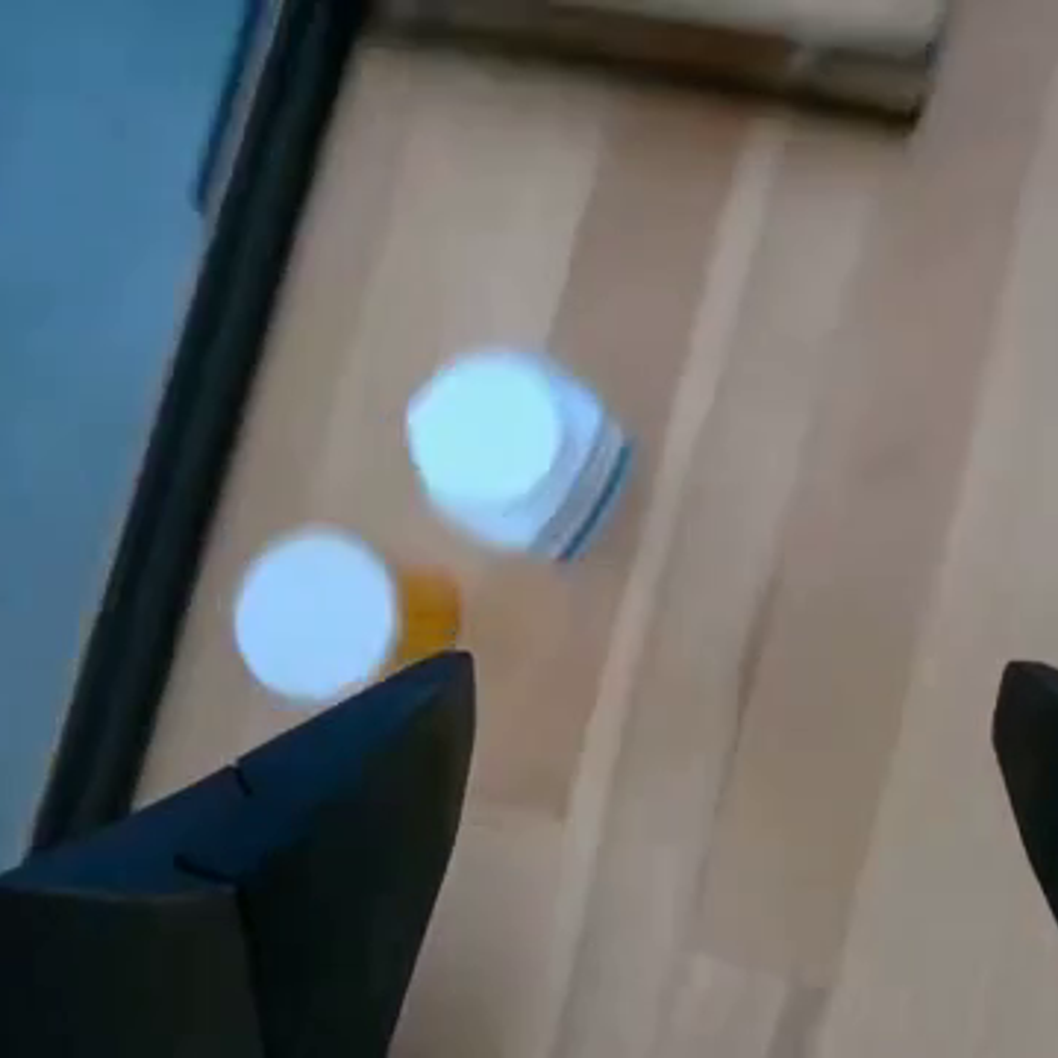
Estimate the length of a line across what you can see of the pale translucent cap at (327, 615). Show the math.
True size ≈ 4.3 cm
Edges: (236, 615), (395, 615)
Size in the image = 395 - 236 = 159 px
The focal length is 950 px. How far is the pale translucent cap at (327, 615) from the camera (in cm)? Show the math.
Depth = focal length * true size / size in the image = 950 * 4.3 / 159 = 25.7 cm
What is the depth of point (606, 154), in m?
0.32
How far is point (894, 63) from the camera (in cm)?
28.5
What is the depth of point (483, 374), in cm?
23.4
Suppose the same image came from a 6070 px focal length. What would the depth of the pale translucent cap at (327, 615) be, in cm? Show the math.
Depth = focal length * true size / size in the image = 6070 * 4.3 / 159 = 164.2 cm
